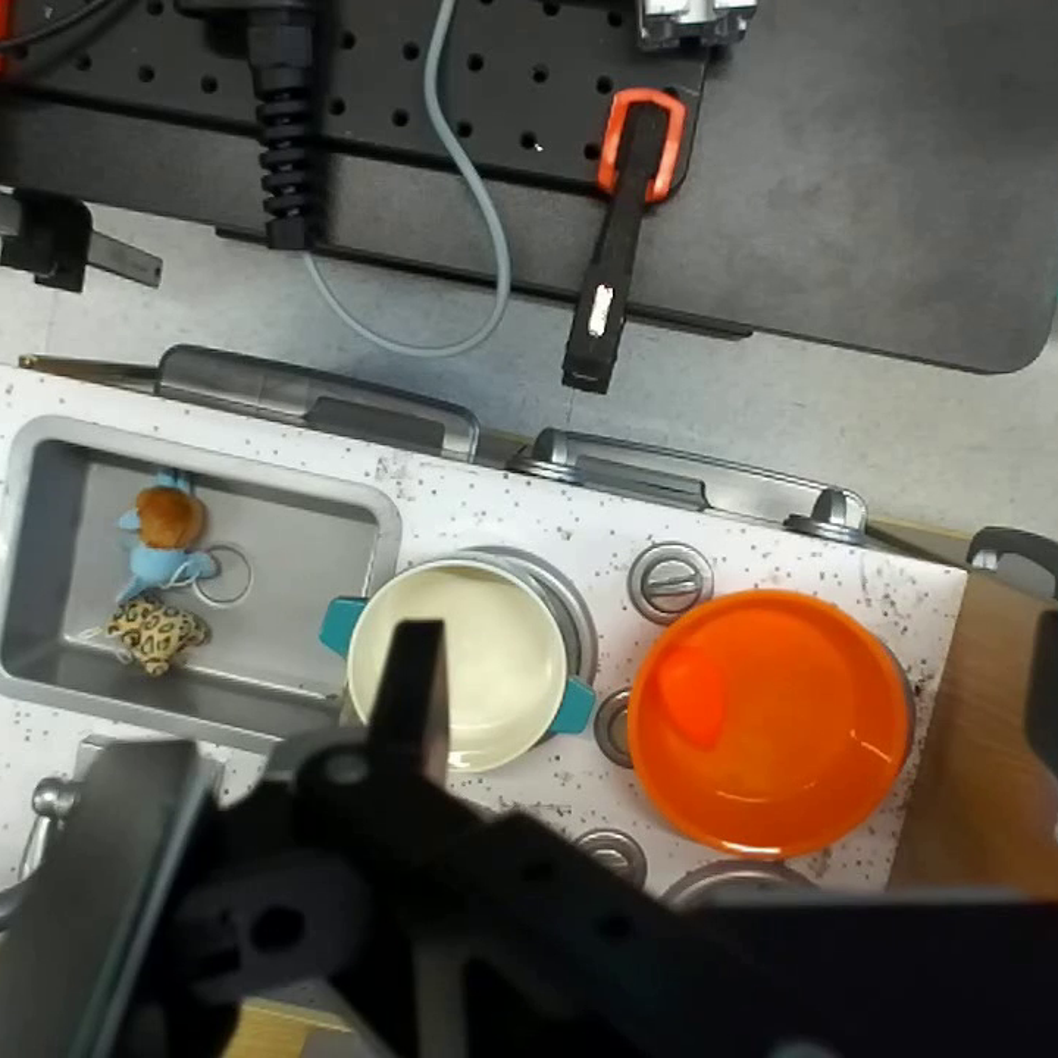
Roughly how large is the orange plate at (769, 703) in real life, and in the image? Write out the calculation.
True size: about 16.6 cm
Edges: (638, 675), (898, 772)
Size in pixels = sqrt((898 - 638)^2 + (772 - 675)^2) = 278 px
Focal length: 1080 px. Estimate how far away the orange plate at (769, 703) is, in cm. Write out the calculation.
Depth = focal length * true size / size in pixels = 1080 * 16.6 / 278 = 64.5 cm
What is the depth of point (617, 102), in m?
0.413
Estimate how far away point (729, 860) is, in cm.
70.4
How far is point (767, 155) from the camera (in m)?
0.426
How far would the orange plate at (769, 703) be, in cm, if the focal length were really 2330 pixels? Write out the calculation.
Depth = focal length * true size / size in pixels = 2330 * 16.6 / 278 = 139.1 cm
